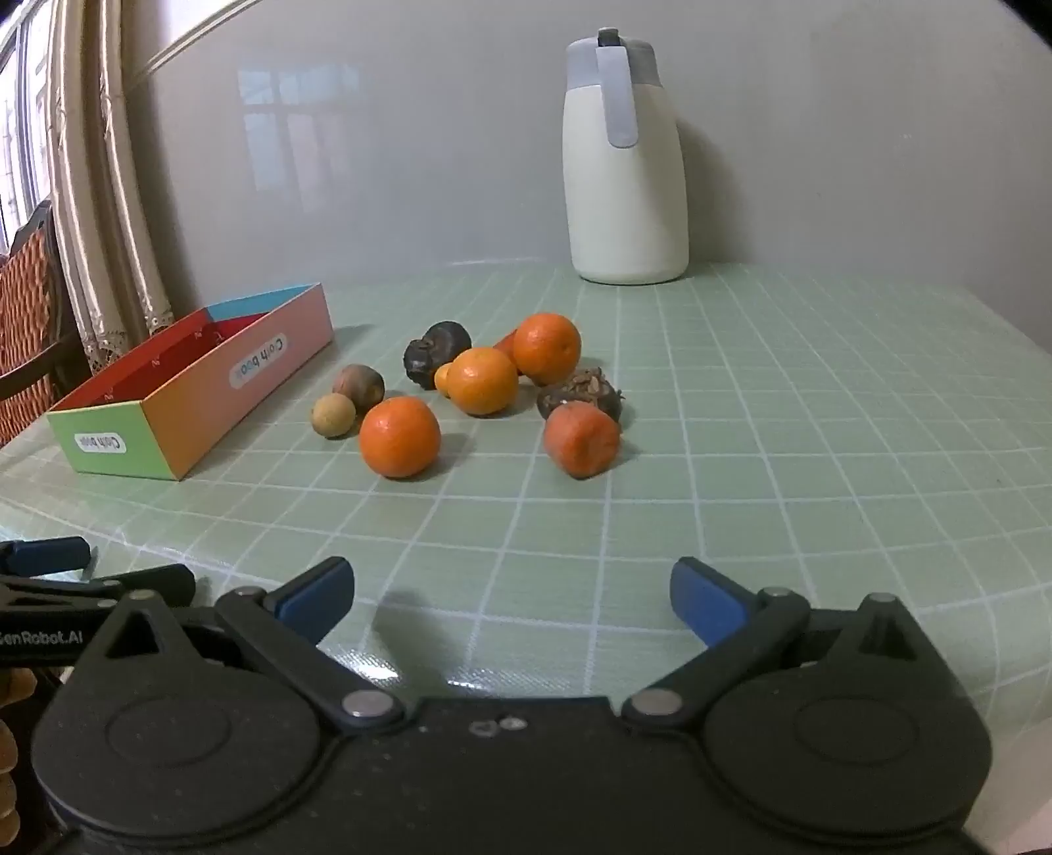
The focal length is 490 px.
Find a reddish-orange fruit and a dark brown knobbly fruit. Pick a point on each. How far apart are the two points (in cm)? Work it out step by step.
Reddish-orange fruit: pixel (400, 437), depth ≈ 22.0 cm
Dark brown knobbly fruit: pixel (590, 387), depth ≈ 24.0 cm
Gap in the image plane ≈ 9.3 cm
Depth gap = 24.0 − 22.0 = 2.0 cm
Straight-line distance = √(gap in the image plane² + depth gap²) = √(9.3² + 2.0²) = 9.5 cm
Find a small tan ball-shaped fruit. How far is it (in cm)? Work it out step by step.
Location: (334, 414)
Opposite edges: (323, 436), (343, 395)
Size in the image = √((343 − 323)² + (436 − 395)²) = 46 px
Real size ≈ 2.7 cm
Depth = focal length × real size ÷ size in the image = 490 × 2.7 ÷ 46 = 28.8 cm
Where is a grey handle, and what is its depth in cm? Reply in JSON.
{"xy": [615, 75], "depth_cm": 33.0}
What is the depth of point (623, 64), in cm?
32.5
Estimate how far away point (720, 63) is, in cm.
41.0
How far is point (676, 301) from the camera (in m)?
0.419
